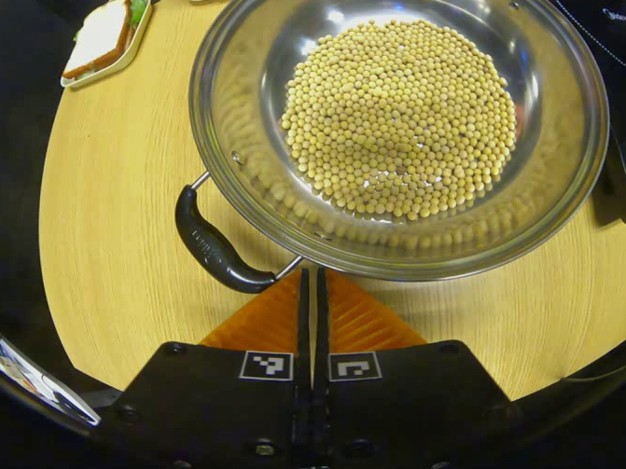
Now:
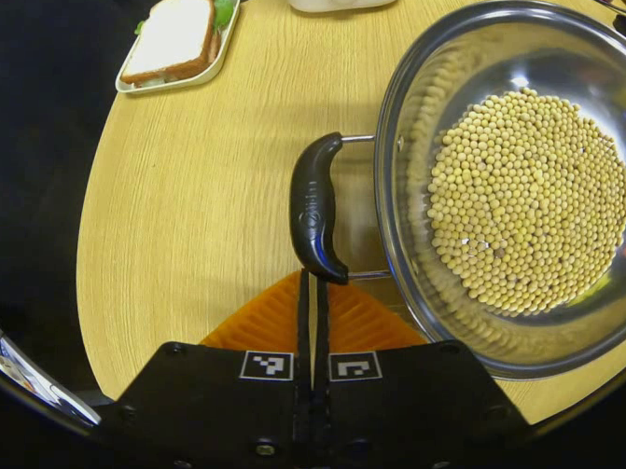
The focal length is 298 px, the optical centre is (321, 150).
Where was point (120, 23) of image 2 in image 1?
[64, 33]
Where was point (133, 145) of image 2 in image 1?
[76, 126]
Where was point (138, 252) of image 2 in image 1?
[81, 206]
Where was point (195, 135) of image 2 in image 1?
[117, 108]
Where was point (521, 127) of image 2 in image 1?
[371, 56]
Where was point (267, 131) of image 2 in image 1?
[170, 97]
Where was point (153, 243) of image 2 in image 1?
[90, 196]
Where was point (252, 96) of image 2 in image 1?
[156, 71]
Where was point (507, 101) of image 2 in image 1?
[357, 37]
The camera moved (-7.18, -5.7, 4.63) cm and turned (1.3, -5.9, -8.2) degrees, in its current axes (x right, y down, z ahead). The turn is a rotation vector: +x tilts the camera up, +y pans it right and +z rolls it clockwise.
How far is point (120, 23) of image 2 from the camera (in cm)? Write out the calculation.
In image 1: (64, 33)
Lens distortion: too large to triangulate
Estimated depth ≈ 43.8 cm
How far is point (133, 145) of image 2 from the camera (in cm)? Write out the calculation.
In image 1: (76, 126)
Lens distortion: too large to triangulate
Estimated depth ≈ 23.8 cm
